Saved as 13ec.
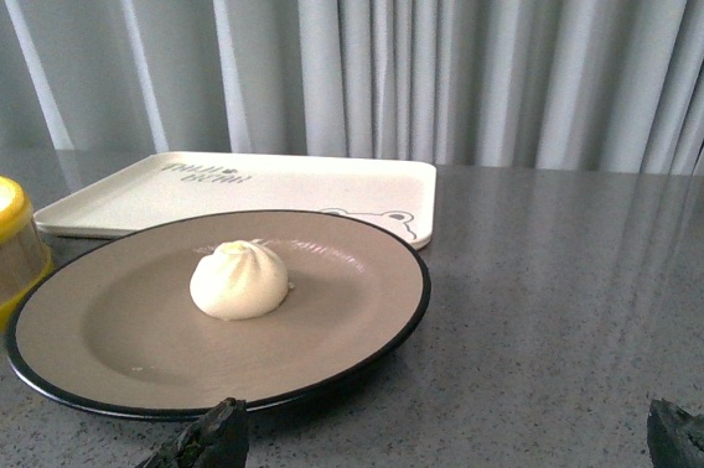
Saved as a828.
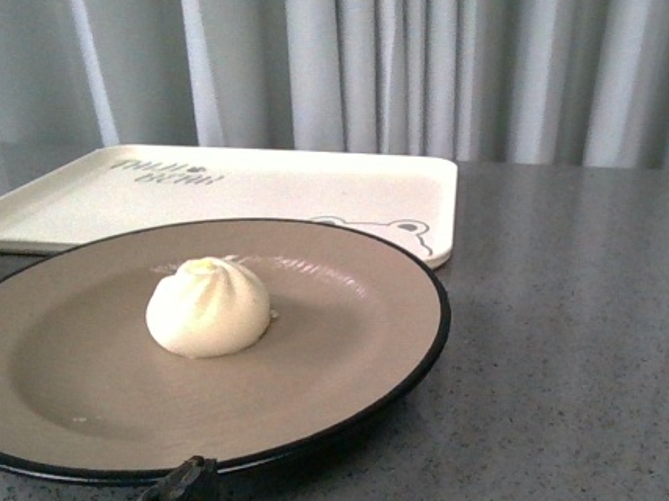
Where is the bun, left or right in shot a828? left
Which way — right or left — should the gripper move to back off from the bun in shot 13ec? right
